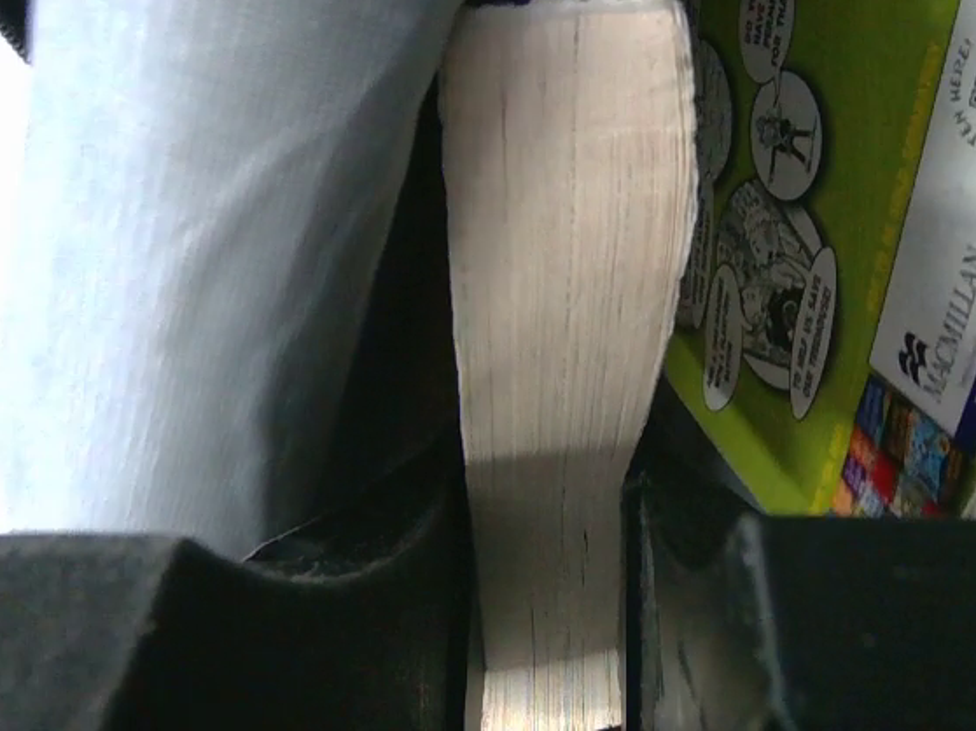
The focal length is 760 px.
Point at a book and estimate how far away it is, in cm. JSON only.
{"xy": [564, 83], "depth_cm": 7.1}
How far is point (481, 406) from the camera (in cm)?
8.9
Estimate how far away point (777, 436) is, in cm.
18.3
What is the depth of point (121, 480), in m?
0.089
